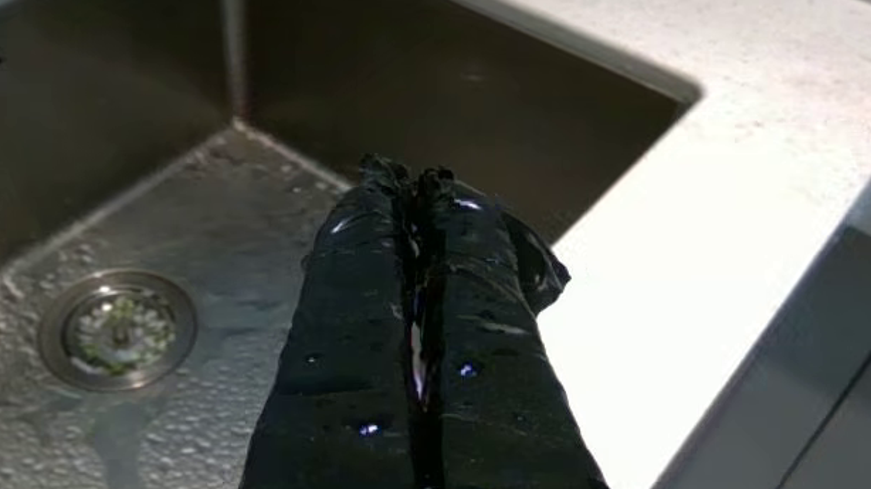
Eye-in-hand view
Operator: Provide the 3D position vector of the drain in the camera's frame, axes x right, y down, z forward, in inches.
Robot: [-5.7, 1.7, 26.6]
